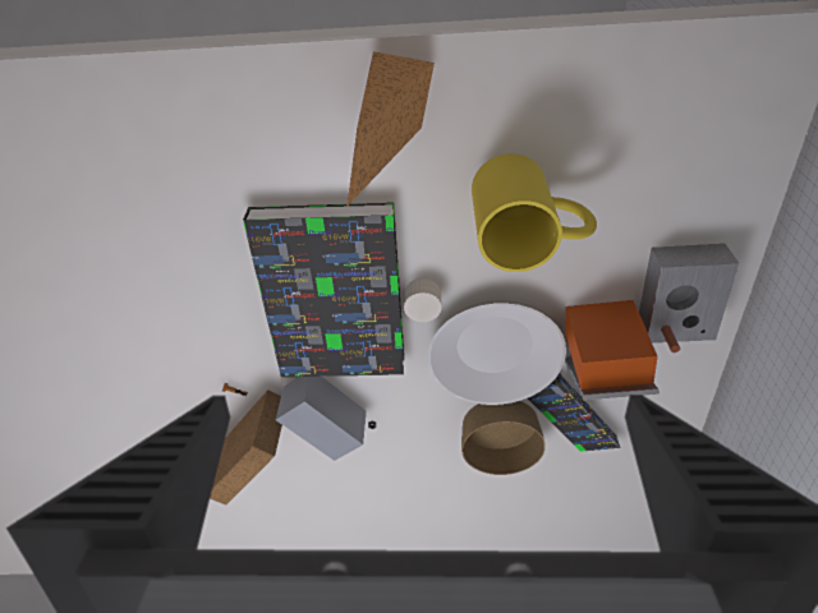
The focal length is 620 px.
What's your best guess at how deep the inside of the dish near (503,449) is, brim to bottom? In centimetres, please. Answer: 3.6
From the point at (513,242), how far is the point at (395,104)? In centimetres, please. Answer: 17.4
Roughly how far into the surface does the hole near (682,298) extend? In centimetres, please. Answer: 1.2
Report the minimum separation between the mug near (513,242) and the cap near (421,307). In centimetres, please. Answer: 8.9
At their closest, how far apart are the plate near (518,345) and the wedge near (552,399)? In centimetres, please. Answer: 1.1
